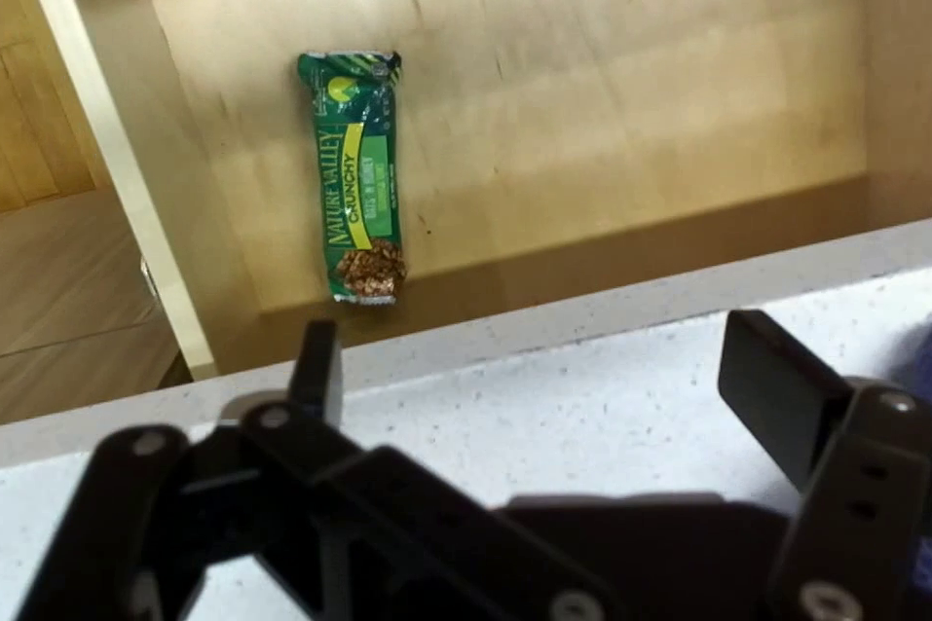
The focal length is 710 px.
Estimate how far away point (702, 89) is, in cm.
36.6
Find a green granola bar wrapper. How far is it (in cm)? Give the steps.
Position in the image: (364, 182)
Edge pixels: (348, 51), (355, 302)
Size in pixels = √((355 − 348)² + (302 − 51)²) = 251 px
True size ≈ 13.0 cm
Distance from the camera = focal length × true size ÷ size in pixels = 710 × 13.0 ÷ 251 = 36.8 cm
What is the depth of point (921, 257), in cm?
24.8
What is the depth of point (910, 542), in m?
0.082
